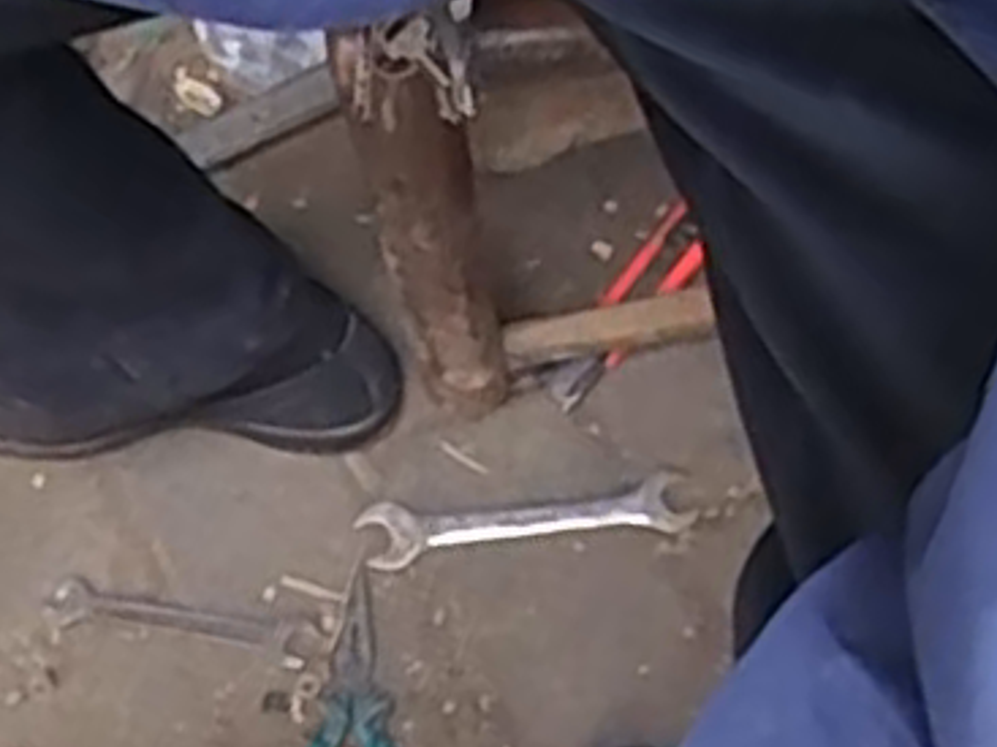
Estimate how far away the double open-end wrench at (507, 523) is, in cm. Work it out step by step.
Edges: (371, 545), (693, 515)
True size across the view: about 17.1 cm
Size in the image = sqrt((693 - 371)^2 + (545 - 515)^2) = 323 px
Focal length: about 1630 px
Depth = focal length * true size / size in the image = 1630 * 17.1 / 323 = 86.3 cm
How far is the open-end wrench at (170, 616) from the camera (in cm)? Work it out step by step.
Edges: (49, 599), (319, 646)
True size across the view: about 14.5 cm
Size in the image = sqrt((319 - 49)^2 + (646 - 599)^2) = 274 px
Depth = focal length * true size / size in the image = 1630 * 14.5 / 274 = 86.3 cm
